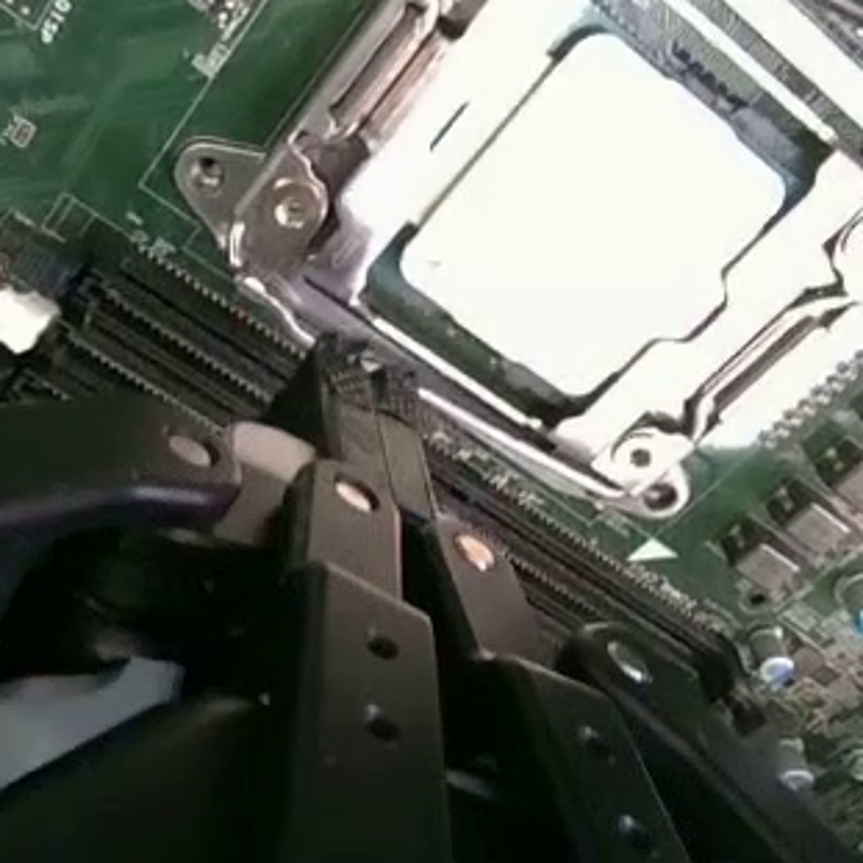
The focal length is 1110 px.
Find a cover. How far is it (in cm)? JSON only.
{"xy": [345, 95], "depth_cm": 14.9}
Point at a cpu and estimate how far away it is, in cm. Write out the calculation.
Position in the image: (595, 206)
Edges: (496, 351), (701, 106)
Apparent size = sqrt((701 - 496)^2 + (351 - 106)^2) = 319 px
True size ≈ 4.3 cm
Distance from the camera = focal length * true size / apparent size = 1110 * 4.3 / 319 = 15.0 cm
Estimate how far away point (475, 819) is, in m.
0.088
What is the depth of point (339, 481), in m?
0.123
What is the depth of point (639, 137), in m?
0.147
